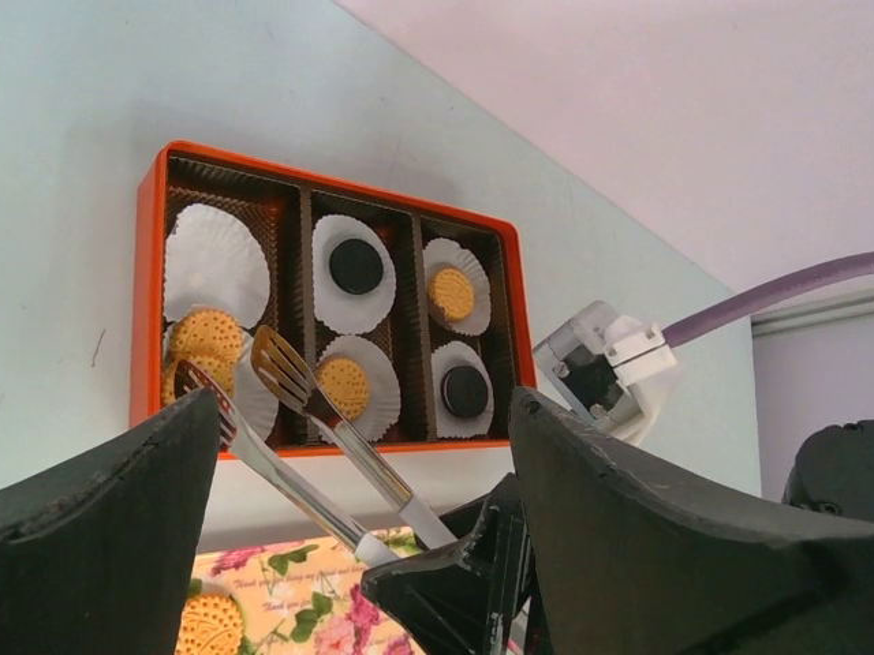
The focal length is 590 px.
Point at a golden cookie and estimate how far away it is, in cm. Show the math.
Location: (343, 381)
Endpoints: (323, 362), (366, 405)
Size in pixels = √((366 - 323)² + (405 - 362)²) = 61 px
Actual size ≈ 4.8 cm
Depth = focal length × actual size / size in pixels = 590 × 4.8 / 61 = 46.4 cm
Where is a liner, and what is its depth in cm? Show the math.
Location: (351, 313)
Endpoints: (354, 219), (354, 333)
Size in pixels = 333 - 219 = 114 px
Actual size ≈ 9.4 cm
Depth = focal length × actual size / size in pixels = 590 × 9.4 / 114 = 48.6 cm
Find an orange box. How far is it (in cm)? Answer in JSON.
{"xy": [279, 197], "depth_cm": 44.1}
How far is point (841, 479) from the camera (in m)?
0.157
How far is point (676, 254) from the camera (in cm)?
80.1
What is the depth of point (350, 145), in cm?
52.1
